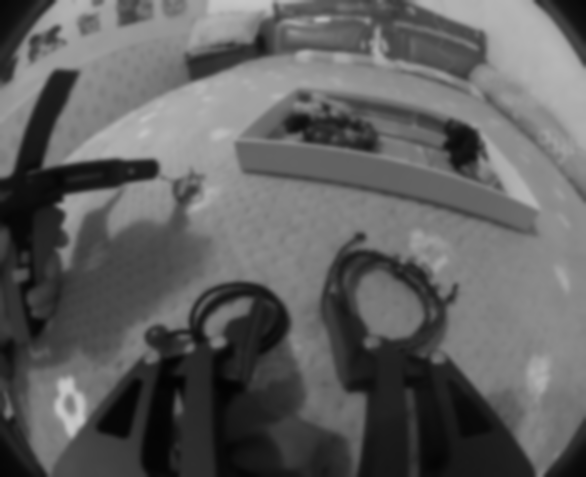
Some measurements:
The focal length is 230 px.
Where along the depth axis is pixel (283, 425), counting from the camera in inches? 2.8 inches
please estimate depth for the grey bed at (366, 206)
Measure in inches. 6.9 inches
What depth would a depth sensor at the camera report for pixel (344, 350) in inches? 2.8 inches
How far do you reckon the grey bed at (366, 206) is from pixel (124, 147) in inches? 16.8 inches
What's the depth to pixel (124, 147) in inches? 12.1 inches
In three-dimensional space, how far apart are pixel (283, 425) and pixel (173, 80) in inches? 85.7 inches
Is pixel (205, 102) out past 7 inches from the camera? yes
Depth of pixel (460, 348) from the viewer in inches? 3.8 inches
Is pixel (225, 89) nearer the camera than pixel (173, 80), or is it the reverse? pixel (225, 89)
